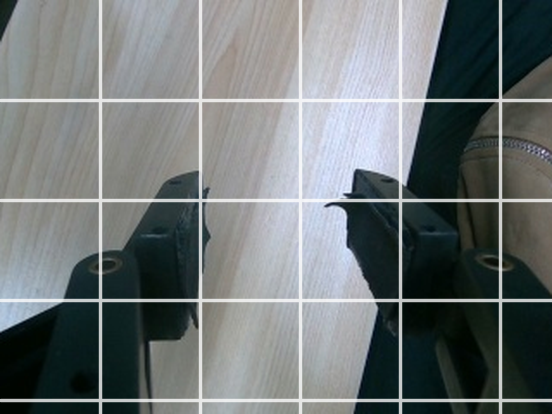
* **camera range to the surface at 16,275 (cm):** 18.8
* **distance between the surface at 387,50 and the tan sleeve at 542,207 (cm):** 14.1
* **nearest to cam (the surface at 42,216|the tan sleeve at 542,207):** surface at 42,216
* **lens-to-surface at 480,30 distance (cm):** 33.4
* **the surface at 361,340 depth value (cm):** 21.1
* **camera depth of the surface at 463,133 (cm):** 32.4
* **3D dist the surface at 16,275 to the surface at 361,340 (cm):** 19.0
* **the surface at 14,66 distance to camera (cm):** 19.9
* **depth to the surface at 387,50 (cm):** 23.4
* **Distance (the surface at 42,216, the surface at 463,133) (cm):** 31.9
